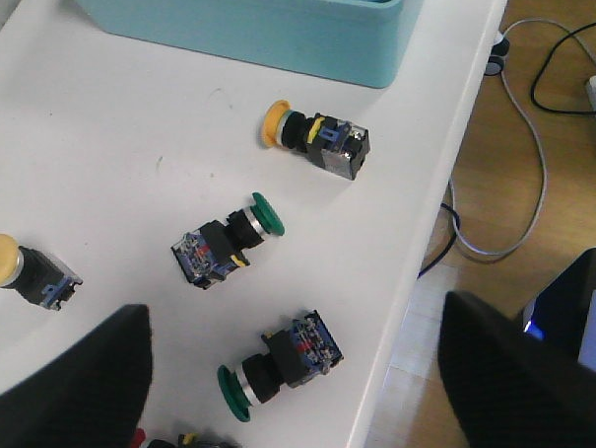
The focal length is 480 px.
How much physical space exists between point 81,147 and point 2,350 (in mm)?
178

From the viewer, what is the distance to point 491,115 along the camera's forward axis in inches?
47.30

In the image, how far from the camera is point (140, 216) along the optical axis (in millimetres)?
401

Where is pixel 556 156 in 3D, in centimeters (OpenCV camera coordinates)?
(60.6, -15.9, 112.9)

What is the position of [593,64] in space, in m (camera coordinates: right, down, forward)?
(0.739, -0.398, 1.193)

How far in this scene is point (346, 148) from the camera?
0.34 metres

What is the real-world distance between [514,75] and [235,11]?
108.5cm

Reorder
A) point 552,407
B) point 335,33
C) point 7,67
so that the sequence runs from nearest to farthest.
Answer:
point 552,407, point 335,33, point 7,67

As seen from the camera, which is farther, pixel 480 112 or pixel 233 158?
pixel 480 112

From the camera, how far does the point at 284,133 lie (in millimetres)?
365

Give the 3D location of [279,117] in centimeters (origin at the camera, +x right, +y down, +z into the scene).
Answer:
(-1.4, -8.1, 36.7)

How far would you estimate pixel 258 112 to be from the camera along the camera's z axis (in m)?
0.41

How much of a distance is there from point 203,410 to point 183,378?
0.087 ft

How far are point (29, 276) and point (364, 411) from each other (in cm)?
25.0

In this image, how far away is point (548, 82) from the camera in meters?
1.20

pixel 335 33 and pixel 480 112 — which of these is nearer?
pixel 335 33

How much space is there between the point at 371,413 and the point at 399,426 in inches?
29.23

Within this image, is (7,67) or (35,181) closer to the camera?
(35,181)

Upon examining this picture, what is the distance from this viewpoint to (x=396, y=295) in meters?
0.34

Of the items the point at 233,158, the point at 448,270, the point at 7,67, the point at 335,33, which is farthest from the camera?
the point at 448,270

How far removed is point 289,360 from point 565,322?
670 mm

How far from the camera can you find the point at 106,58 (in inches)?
18.47

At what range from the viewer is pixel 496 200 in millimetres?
1119
